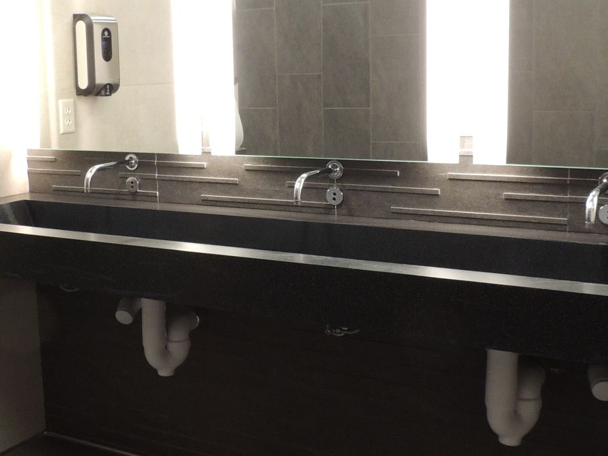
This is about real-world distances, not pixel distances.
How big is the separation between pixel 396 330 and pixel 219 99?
961 mm

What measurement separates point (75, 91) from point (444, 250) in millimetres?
1306

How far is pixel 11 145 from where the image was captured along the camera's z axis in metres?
2.89

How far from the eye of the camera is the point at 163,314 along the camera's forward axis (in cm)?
250

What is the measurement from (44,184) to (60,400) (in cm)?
78

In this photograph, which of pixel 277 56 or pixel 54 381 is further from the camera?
pixel 54 381

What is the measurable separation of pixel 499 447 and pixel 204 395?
91cm

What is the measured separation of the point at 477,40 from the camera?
6.97 ft

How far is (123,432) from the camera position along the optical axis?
117 inches

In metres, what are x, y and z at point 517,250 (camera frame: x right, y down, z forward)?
(0.48, 0.05, 2.10)

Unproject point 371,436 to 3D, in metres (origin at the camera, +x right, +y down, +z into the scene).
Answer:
(0.18, 0.58, 2.54)

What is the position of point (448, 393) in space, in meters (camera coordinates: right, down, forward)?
(0.37, 0.43, 2.41)

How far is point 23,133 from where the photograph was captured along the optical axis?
2917 millimetres

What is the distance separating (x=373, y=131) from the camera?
7.55 ft

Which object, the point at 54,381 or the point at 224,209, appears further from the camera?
the point at 54,381

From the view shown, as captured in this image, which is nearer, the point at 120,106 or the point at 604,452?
the point at 604,452

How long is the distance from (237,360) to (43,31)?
123cm

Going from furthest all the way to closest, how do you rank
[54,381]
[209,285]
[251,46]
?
1. [54,381]
2. [251,46]
3. [209,285]

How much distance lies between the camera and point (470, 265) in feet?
7.10

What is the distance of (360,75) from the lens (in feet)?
7.50

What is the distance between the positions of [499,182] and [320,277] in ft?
1.86

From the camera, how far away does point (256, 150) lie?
8.12 feet

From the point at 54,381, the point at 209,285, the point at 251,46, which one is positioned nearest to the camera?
the point at 209,285
